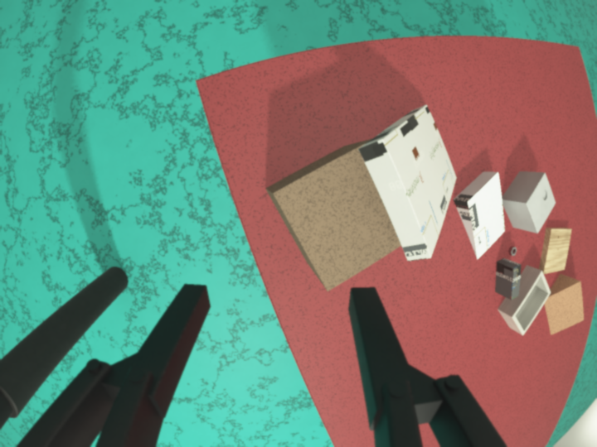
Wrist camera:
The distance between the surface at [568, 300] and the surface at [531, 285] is 7.2 inches.
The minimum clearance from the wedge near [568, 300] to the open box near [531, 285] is 2.0 inches.
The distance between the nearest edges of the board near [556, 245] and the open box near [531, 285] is 0.6 inches.
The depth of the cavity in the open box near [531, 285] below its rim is 1.1 inches.
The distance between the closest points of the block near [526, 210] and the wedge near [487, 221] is 0.4 inches.
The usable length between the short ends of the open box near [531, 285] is 3.1 inches.
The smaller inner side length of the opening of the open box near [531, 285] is 2.3 inches.
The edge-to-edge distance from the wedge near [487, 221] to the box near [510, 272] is 1.2 inches.
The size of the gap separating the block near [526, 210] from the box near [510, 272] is 1.9 inches.
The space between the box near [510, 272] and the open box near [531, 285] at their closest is 1.0 inches.
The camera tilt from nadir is 14 deg.
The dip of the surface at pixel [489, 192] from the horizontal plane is 15 deg.
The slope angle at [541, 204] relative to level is 0 deg.
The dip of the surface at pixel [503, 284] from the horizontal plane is 90 deg.
